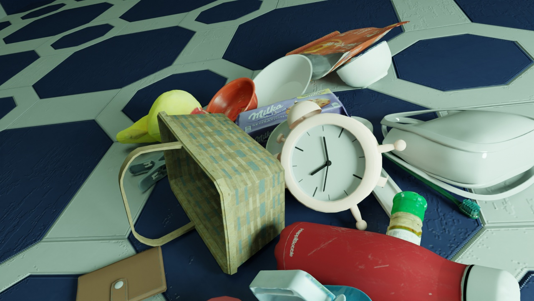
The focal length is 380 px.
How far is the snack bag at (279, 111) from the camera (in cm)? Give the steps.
Edges: (245, 132), (337, 97)
Real span ~ 17.5 cm
Span in pixels = sqrt((337 - 245)**2 + (132 - 97)**2) = 98 px
Distance = focal length * real span / span in pixels = 380 * 17.5 / 98 = 67.9 cm
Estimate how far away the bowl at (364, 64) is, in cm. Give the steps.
Edges: (341, 79), (390, 51)
Real span ~ 11.7 cm
Span in pixels = sqrt((390 - 341)**2 + (79 - 51)**2) = 56 px
Distance = focal length * real span / span in pixels = 380 * 11.7 / 56 = 79.4 cm
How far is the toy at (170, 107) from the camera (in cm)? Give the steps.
Edges: (120, 143), (194, 97)
Real span ~ 17.6 cm
Span in pixels = sqrt((194 - 120)**2 + (143 - 97)**2) = 87 px
Distance = focal length * real span / span in pixels = 380 * 17.6 / 87 = 76.9 cm
